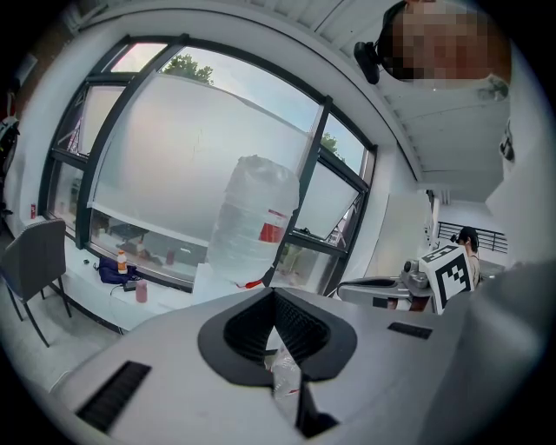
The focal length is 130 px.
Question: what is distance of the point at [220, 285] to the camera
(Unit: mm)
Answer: 427 mm

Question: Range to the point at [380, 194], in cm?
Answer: 125.5 cm

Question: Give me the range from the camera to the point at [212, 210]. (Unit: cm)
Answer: 89.8 cm

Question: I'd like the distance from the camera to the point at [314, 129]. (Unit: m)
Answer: 1.028 m

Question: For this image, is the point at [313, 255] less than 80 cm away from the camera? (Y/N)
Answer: N

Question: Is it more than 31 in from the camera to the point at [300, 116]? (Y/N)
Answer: Y

